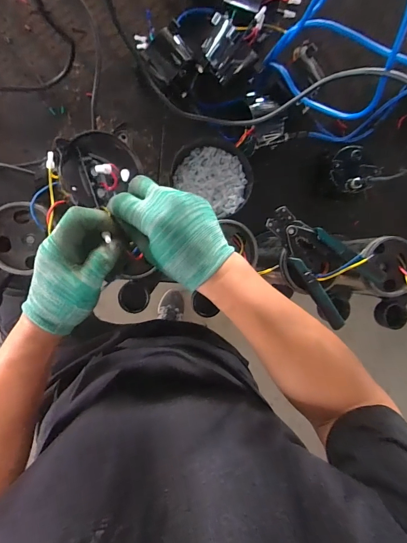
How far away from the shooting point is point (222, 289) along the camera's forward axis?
34.6cm

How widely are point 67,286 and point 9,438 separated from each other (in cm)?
16.2

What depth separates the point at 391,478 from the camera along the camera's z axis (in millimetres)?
272

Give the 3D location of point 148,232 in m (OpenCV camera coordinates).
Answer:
(-0.056, -0.039, 0.327)

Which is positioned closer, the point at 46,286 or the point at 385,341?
the point at 46,286

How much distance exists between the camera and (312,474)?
0.257 metres

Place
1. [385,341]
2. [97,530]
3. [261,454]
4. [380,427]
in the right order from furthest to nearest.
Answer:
[385,341] > [380,427] > [261,454] > [97,530]

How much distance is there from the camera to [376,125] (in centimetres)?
66.4

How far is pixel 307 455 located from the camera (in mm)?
280

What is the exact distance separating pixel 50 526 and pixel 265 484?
150 mm

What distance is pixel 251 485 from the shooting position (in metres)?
0.236

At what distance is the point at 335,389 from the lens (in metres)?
0.343

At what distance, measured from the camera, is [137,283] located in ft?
1.872

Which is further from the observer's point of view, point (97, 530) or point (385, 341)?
point (385, 341)

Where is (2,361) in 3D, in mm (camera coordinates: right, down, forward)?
(-200, 90, 320)

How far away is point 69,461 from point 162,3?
71.8cm

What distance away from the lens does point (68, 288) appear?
319 mm

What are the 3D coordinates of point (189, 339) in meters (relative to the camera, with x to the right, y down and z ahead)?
(-0.023, 0.114, 0.545)

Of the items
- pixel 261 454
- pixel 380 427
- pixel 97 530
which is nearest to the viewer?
pixel 97 530

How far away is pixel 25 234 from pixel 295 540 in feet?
1.401

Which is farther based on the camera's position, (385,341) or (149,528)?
(385,341)

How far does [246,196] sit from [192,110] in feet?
0.623

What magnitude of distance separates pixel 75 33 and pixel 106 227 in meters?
0.462
